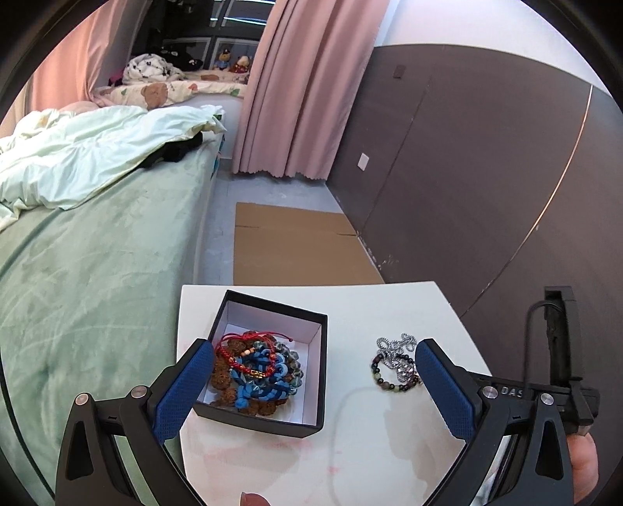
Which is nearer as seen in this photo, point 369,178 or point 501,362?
point 501,362

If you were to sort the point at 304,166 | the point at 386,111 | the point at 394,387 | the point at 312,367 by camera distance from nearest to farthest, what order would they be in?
the point at 312,367, the point at 394,387, the point at 386,111, the point at 304,166

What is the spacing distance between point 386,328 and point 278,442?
0.693 ft

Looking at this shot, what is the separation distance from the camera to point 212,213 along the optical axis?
1145mm

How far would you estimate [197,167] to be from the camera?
0.550 meters

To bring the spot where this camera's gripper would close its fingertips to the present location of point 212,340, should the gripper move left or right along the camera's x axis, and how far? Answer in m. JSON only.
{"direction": "left", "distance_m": 0.086}

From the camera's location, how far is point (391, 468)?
0.177 metres

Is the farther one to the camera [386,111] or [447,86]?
[386,111]

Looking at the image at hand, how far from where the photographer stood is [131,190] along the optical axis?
1.271 feet

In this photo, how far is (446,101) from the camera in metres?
0.687

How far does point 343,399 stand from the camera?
0.760 ft

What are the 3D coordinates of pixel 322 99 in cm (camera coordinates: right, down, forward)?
(5.9, -108.2, 123.6)

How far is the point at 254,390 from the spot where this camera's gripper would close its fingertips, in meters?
0.091

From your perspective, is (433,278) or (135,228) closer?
(135,228)

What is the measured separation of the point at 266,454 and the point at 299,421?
4.8cm

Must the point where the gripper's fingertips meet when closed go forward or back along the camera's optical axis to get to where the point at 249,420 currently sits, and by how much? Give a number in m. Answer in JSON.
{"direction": "forward", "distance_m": 0.022}

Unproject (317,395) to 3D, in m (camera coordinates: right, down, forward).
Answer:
(0.004, 0.108, 0.188)

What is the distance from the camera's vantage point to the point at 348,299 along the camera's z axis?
34.5cm

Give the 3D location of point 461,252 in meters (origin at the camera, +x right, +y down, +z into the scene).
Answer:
(0.514, -0.063, 0.712)

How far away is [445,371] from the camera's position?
0.077m

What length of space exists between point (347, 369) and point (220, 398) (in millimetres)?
149

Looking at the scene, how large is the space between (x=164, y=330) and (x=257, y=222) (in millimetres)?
1014

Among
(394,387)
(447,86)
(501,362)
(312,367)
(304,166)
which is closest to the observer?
(312,367)

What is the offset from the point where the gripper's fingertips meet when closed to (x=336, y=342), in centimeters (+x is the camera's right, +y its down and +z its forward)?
(2.9, 5.4, 15.6)

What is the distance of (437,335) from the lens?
1.100 ft

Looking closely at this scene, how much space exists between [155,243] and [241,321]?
20.3 centimetres

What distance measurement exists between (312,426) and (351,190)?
143.0 centimetres
